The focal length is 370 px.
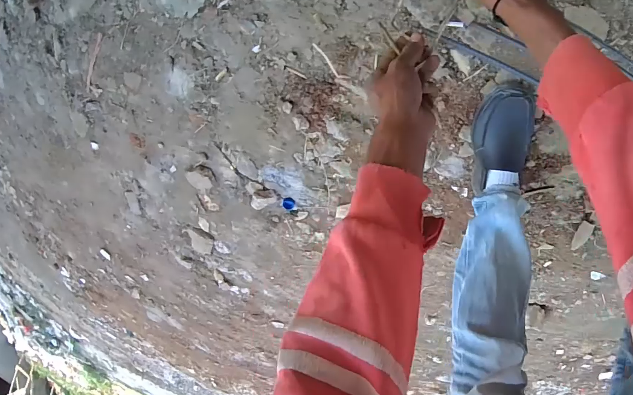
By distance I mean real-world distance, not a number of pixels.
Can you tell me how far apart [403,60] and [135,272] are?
179.8cm

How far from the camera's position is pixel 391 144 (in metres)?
0.339

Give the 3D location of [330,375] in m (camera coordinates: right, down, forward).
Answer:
(0.004, 0.126, 0.247)

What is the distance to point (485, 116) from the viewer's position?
596 millimetres

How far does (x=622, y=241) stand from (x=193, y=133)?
37.41 inches

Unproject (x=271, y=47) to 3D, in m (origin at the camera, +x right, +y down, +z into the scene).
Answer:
(-0.107, -0.300, 0.715)

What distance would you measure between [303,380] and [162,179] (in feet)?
3.262

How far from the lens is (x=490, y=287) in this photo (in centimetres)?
53.0

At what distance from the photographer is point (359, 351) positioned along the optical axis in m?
0.250

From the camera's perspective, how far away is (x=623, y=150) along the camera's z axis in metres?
0.167

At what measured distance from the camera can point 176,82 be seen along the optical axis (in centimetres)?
81.9

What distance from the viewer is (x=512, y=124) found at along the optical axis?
0.575m

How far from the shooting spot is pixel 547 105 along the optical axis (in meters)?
0.249

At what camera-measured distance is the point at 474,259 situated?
0.595 metres

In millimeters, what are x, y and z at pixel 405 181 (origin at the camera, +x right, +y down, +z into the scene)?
(80, -15, 327)

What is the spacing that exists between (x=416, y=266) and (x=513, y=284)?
1.123ft
